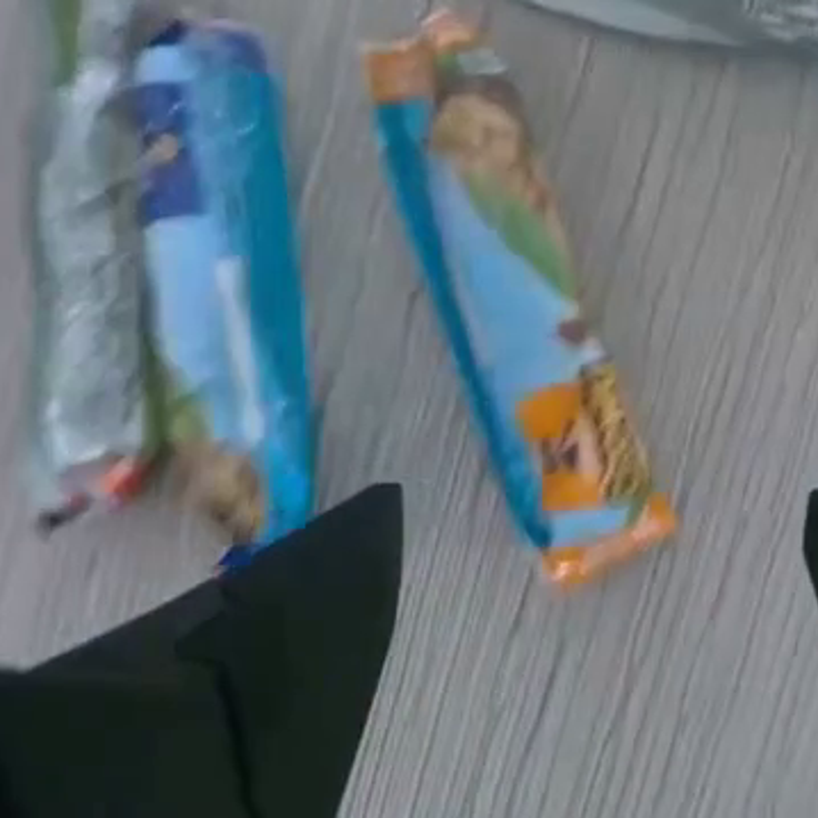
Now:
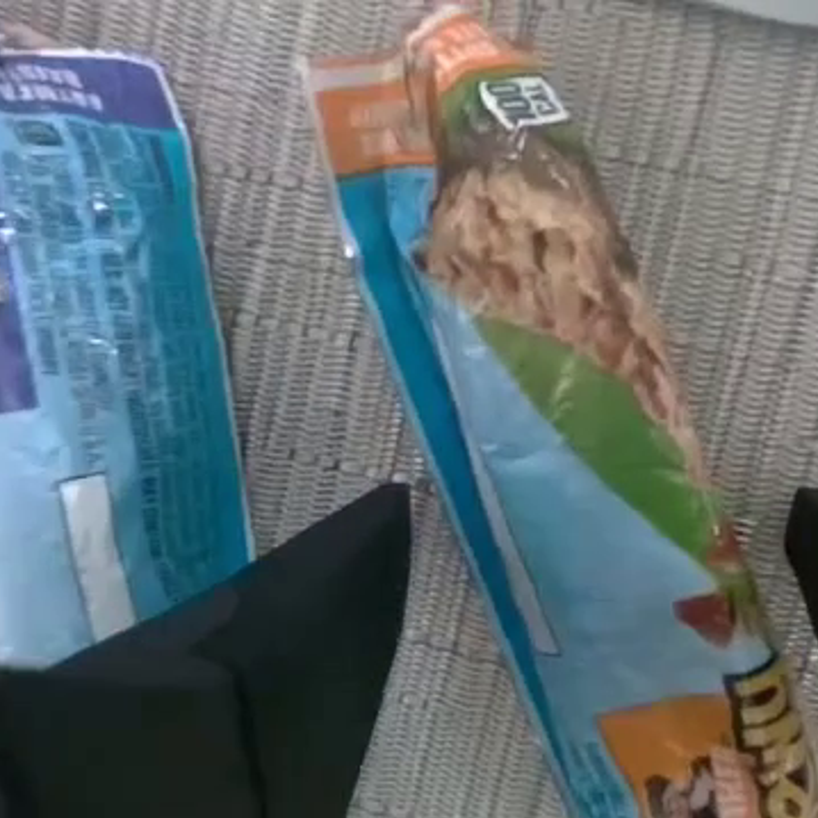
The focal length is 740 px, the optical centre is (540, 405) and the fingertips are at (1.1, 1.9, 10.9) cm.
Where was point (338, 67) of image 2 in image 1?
[376, 40]
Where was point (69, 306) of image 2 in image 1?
[224, 160]
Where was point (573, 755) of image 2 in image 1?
[500, 432]
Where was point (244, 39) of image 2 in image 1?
[315, 26]
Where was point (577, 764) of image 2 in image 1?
[503, 437]
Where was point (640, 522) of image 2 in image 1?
[538, 281]
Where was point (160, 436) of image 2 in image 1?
[264, 244]
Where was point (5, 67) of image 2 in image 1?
[190, 29]
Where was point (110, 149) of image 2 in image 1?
[242, 81]
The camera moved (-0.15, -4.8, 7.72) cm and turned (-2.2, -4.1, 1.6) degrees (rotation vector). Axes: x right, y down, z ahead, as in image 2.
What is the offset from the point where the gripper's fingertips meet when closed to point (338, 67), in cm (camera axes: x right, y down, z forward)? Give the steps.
Same point in image 1: (376, 40)
Lens distortion: small
Without the rotation = (376, 40) rotated by (2.2, 4.1, -1.6) degrees = (418, 13)
Shift in x = 418 - 338 = 80 px
Pixels from centre = 418 - 540 = -122 px
Depth = (focal length * move right - pixels from centre * move ahead) / shift = (740 * (-0.15) - (-122) * 7.72) / 80 = (-111 - (-941.84)) / 80 = 830.84 / 80 = 10.4 cm
Right of the camera = (x - centre x) * depth / focal length = (338 - 540) * 10.4 / 740 = -2.8 cm
Down from the camera = (y - centre y) * depth / focal length = (67 - 405) * 10.4 / 740 = -4.8 cm
From the fingertips = (right, down, depth) - fingertips = (-2.8, -4.8, 10.4) - (1.1, 1.9, 10.9) = (-3.9, -6.7, -0.5) cm
If I closed now, would that point be between the fingertips? no
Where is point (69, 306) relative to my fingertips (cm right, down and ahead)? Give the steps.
Same point in image 1: (224, 160)
Lens distortion: small
Without the rotation = (224, 160) rotated by (2.2, 4.1, -1.6) degrees = (274, 143)
Shift in x = 274 - 69 = 205 px
Pixels from centre = 274 - 540 = -266 px
Depth = (focal length * move right - pixels from centre * move ahead) / shift = (740 * (-0.15) - (-266) * 7.72) / 205 = (-111 - (-2053.52)) / 205 = 1942.52 / 205 = 9.5 cm
Right of the camera = (x - centre x) * depth / focal length = (69 - 540) * 9.5 / 740 = -6.0 cm
Down from the camera = (y - centre y) * depth / focal length = (306 - 405) * 9.5 / 740 = -1.3 cm
From the fingertips = (right, down, depth) - fingertips = (-6.0, -1.3, 9.5) - (1.1, 1.9, 10.9) = (-7.1, -3.2, -1.4) cm
If I closed now, would that point be between the fingertips? no
